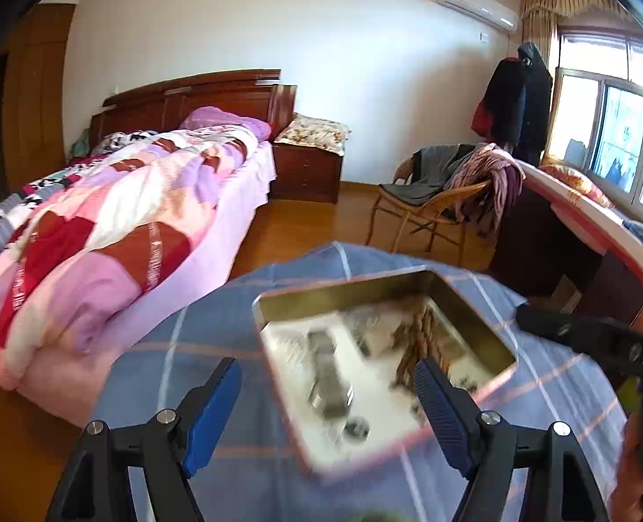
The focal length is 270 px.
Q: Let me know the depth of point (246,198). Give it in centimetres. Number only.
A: 126.3
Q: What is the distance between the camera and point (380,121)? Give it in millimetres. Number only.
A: 2145
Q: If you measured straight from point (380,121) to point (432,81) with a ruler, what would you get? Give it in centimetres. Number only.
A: 65.7
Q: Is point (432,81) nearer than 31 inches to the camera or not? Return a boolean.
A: False
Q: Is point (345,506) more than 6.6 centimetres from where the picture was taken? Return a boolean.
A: True
